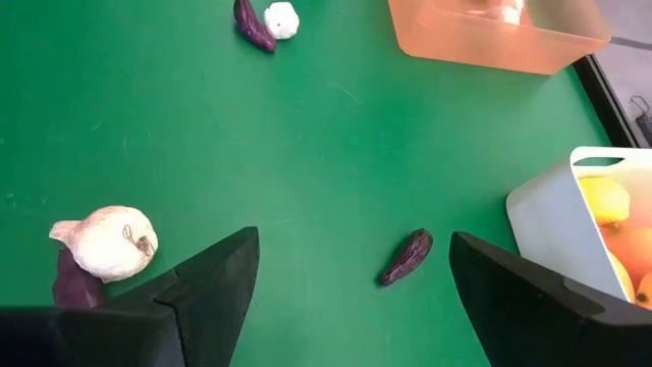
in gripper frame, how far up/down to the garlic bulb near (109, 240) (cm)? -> down by 3.8 centimeters
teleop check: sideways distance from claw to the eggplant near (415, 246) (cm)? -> right by 5.9 centimeters
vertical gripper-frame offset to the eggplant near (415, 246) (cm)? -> down by 8.3 centimeters
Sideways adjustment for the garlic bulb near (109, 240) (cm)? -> left by 13.4 centimeters
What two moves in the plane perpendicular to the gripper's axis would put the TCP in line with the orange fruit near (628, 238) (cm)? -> right by 25.6 centimeters, down by 9.0 centimeters
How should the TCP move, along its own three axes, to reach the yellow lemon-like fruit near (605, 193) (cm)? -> right by 25.1 centimeters, down by 5.9 centimeters, forward by 18.8 centimeters
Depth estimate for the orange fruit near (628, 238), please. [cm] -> ~28.8 centimeters
